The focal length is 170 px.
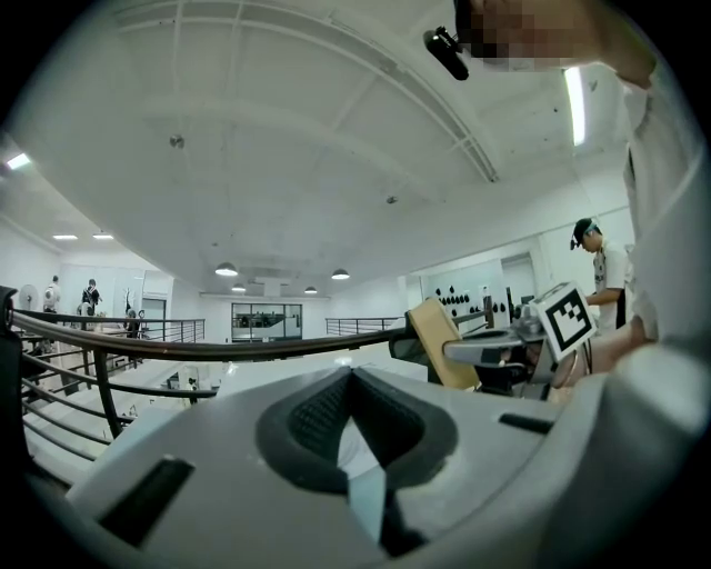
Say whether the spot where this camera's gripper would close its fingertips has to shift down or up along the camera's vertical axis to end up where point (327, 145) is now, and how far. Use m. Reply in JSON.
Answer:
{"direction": "up", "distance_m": 2.116}

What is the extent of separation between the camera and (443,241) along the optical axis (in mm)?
3482

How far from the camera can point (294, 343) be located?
0.796 metres

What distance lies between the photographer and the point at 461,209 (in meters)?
3.110

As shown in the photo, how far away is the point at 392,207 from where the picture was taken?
12.343 feet

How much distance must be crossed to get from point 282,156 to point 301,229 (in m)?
2.098

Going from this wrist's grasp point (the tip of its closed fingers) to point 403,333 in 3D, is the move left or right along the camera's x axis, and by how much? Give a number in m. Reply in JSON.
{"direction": "right", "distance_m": 0.284}

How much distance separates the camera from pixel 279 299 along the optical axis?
6040mm

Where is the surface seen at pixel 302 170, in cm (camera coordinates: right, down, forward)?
(-92.4, -200.0, 255.7)

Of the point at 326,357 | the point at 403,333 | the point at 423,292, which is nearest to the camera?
the point at 326,357

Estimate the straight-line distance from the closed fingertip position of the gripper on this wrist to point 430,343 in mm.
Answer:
162

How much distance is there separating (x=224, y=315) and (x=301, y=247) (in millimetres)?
4008

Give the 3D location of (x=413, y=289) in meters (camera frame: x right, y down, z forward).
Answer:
(1.871, 0.178, 5.188)

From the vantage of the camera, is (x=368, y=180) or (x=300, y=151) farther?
(x=368, y=180)

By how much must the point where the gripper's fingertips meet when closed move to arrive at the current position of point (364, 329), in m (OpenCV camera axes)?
(0.313, 1.460, 5.324)

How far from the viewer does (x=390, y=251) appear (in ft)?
14.861

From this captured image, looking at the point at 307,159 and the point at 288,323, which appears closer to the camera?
the point at 307,159

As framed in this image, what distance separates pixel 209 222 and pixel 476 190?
5971mm

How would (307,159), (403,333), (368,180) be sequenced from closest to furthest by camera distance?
(403,333) < (307,159) < (368,180)

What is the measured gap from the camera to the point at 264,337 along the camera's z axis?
5.594 metres

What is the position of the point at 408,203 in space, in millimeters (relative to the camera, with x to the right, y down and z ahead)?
(1253, -1895, 3649)

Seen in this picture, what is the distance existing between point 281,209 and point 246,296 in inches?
156.34

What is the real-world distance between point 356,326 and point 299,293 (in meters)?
2.528

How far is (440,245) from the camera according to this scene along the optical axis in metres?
3.545

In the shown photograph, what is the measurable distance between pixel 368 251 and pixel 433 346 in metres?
4.999

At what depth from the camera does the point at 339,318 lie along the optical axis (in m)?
5.983
